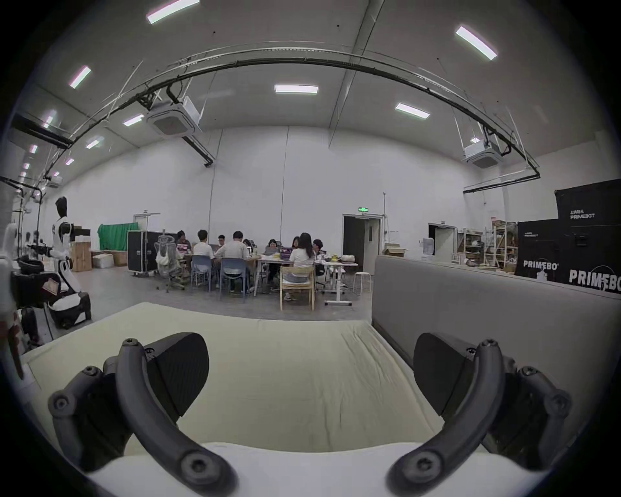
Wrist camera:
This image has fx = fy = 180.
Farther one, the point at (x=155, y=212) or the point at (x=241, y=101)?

The point at (x=155, y=212).

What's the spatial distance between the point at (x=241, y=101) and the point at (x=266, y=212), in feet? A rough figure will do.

Roughly 13 ft.

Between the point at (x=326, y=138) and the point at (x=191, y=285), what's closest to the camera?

The point at (x=191, y=285).

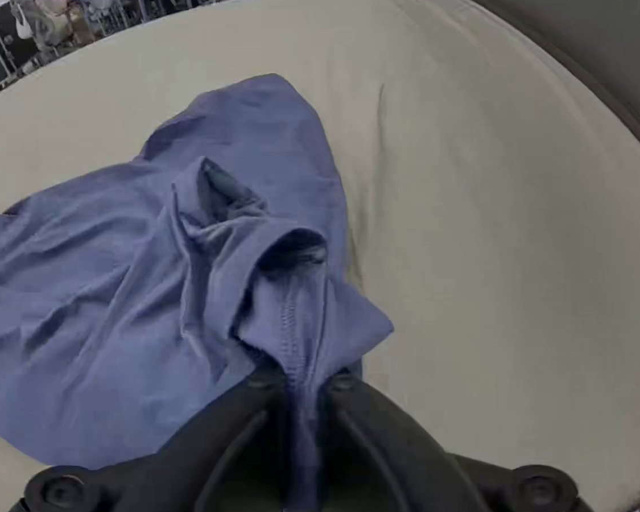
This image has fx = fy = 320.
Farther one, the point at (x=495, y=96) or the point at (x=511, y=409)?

The point at (x=495, y=96).

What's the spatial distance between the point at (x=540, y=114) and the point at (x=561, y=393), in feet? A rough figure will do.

Roughly 1 ft.

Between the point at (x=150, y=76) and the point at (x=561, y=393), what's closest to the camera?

The point at (x=561, y=393).

